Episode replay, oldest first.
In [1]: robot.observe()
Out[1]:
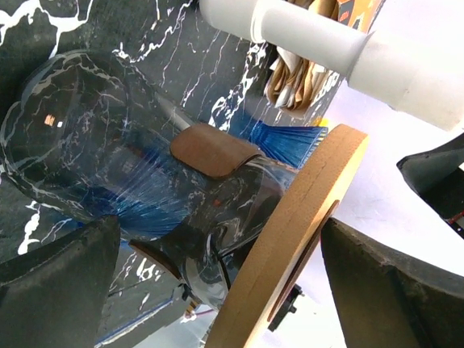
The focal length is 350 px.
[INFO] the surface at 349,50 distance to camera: 19 centimetres.
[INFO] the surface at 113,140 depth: 15 centimetres.
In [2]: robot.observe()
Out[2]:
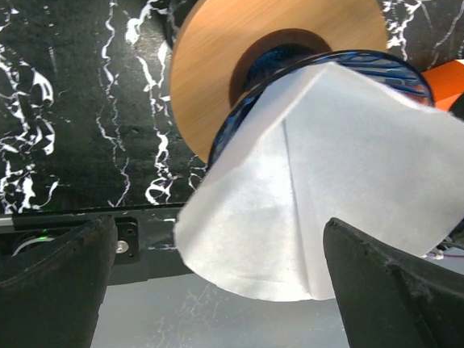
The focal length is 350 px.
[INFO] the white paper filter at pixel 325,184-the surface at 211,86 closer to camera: The white paper filter at pixel 325,184.
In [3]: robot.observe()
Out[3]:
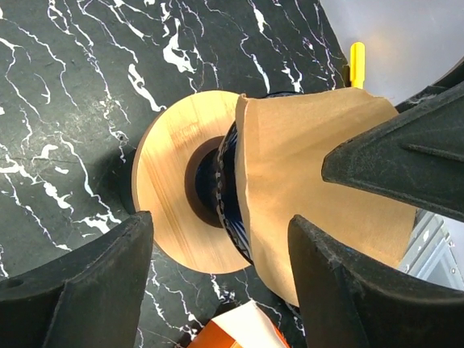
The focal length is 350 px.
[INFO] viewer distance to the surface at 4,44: 29 centimetres.
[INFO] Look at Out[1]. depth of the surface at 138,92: 16 centimetres.
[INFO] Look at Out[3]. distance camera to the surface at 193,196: 22 centimetres.
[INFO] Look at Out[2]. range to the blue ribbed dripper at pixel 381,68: 14 centimetres.
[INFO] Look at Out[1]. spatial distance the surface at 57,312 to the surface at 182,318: 56 centimetres.
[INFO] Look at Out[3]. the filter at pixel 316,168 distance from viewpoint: 17 centimetres.
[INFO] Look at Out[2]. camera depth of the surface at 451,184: 13 centimetres.
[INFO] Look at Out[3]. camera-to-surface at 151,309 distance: 35 centimetres.
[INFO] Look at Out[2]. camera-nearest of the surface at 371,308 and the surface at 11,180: The surface at 371,308.
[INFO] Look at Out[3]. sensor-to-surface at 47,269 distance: 9 centimetres.
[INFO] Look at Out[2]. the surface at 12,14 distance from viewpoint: 25 centimetres.
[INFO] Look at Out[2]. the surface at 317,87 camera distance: 11 centimetres.
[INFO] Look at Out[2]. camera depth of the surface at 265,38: 17 centimetres.
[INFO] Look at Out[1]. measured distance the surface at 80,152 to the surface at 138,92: 4 centimetres.
